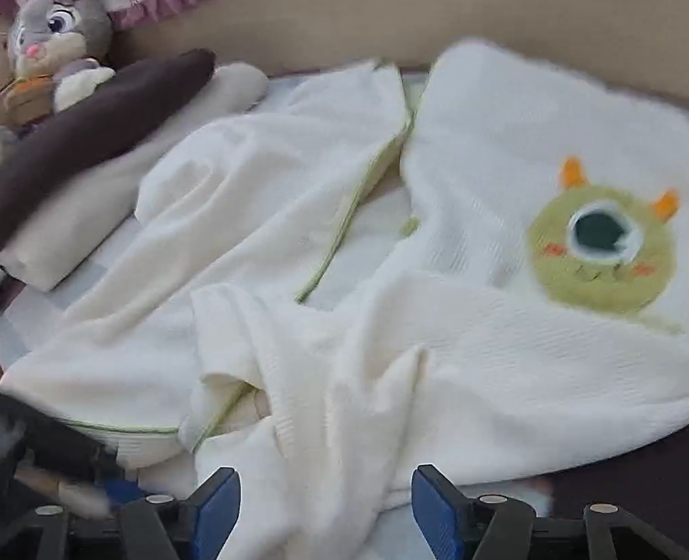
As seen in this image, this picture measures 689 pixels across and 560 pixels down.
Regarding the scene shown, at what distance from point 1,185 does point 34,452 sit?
1.308ft

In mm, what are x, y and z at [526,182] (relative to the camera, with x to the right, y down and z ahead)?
(120, -68, 315)

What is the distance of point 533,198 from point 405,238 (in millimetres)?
91

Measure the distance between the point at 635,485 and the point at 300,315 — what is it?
206mm

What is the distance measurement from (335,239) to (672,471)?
26.4 cm

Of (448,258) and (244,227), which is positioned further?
(244,227)

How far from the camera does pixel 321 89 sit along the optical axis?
0.456 m

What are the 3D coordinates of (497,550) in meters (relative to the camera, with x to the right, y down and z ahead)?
(0.025, 0.042, 0.069)

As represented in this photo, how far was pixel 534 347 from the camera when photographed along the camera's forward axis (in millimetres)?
243

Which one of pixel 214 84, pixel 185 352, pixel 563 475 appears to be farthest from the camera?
pixel 214 84

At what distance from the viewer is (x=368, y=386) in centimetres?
25.0

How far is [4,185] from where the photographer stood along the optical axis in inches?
17.69

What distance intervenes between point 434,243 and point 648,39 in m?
0.289

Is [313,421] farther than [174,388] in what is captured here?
No

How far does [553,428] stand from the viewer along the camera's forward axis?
21.1cm

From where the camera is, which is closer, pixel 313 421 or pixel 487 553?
pixel 487 553

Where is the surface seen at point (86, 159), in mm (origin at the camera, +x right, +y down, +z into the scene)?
(-284, -146, 501)

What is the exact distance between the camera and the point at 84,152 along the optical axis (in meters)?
0.497

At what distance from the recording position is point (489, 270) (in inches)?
11.26

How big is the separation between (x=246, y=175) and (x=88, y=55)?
2.186 ft

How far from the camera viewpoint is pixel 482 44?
1.239 feet

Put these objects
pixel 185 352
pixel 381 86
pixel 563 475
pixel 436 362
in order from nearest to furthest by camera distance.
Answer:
1. pixel 563 475
2. pixel 436 362
3. pixel 185 352
4. pixel 381 86

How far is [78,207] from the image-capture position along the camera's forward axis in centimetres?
49.8
